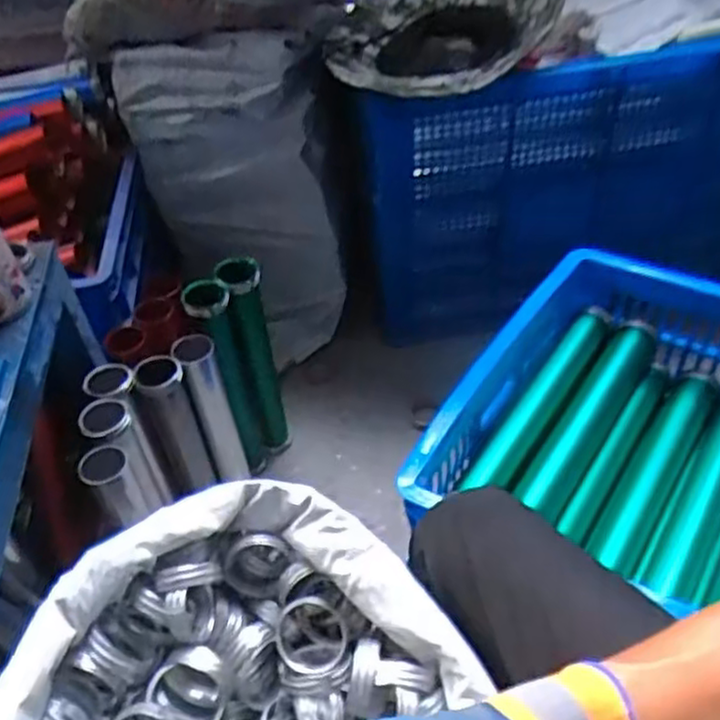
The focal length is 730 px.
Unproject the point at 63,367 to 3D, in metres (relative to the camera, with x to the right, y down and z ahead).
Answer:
(-0.367, 0.010, 0.883)

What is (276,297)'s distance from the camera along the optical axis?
125.1cm

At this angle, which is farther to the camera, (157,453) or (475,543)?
(157,453)

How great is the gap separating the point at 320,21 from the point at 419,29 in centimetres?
13.7

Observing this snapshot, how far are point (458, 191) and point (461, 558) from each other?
745 millimetres

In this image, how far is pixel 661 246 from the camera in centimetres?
130.7

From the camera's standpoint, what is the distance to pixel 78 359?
0.892 meters

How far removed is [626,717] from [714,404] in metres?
0.652

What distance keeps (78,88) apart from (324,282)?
0.473 metres

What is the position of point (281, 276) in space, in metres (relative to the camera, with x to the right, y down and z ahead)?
(-0.134, -0.138, 1.233)

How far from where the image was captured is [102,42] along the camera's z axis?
106.4 cm

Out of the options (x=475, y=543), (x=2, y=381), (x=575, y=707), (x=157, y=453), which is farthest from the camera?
(x=157, y=453)

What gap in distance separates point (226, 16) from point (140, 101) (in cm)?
17.0

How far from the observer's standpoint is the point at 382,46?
1026 millimetres

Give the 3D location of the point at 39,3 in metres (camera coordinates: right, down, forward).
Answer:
(-0.507, -0.560, 1.167)

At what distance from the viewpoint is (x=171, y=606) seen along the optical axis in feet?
1.757

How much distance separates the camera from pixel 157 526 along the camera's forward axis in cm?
54.2

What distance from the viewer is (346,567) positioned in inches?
21.43

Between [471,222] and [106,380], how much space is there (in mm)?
640

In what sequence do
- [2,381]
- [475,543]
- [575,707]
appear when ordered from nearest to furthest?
[575,707] < [475,543] < [2,381]

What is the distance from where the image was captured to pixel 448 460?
0.772 meters

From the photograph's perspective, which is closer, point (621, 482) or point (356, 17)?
point (621, 482)

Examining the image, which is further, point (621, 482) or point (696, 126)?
point (696, 126)
